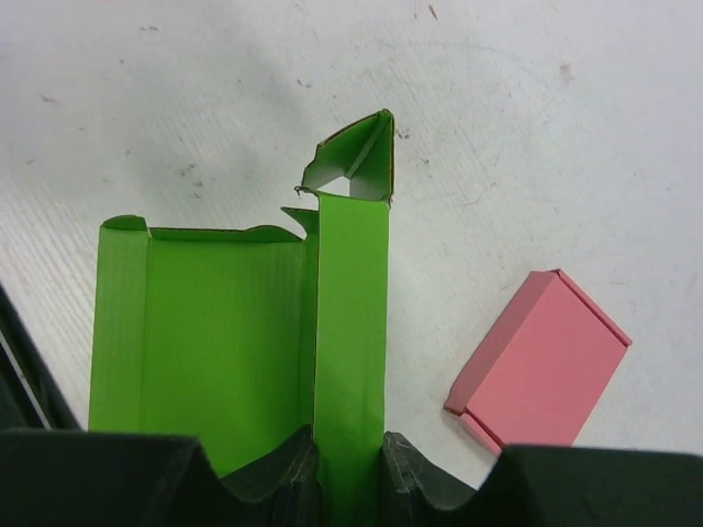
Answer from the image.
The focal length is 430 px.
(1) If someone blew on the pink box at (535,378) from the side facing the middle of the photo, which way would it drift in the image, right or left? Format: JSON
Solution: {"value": "right"}
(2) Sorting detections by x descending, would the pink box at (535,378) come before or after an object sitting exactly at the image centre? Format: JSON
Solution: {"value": "before"}
